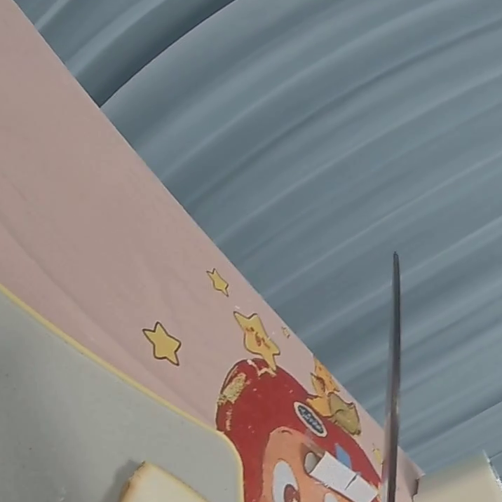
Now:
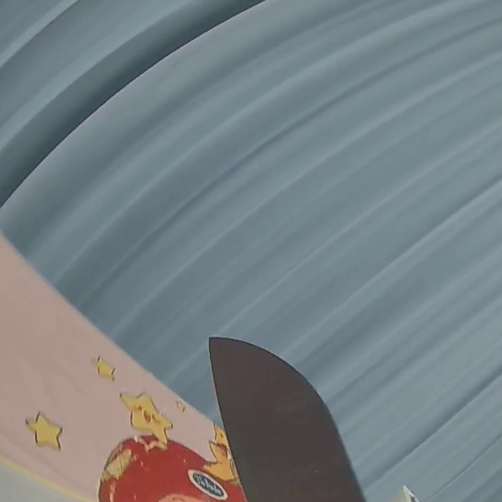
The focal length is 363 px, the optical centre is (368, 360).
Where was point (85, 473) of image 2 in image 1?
[204, 395]
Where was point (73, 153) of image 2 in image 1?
[184, 59]
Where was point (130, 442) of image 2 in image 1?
[244, 365]
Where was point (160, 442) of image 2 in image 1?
[270, 369]
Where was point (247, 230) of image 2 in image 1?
[358, 161]
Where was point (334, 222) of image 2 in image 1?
[449, 166]
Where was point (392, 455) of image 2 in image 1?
[456, 415]
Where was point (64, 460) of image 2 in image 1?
[183, 379]
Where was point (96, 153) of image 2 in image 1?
[208, 62]
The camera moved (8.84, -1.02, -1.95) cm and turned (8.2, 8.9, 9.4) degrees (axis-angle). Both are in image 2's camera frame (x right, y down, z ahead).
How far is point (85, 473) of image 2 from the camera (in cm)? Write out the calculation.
Same point in image 1: (204, 395)
Lens distortion: too large to triangulate
Depth ≈ 26.8 cm
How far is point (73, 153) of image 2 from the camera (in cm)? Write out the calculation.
Same point in image 1: (184, 59)
Lens distortion: too large to triangulate
Depth ≈ 60.4 cm
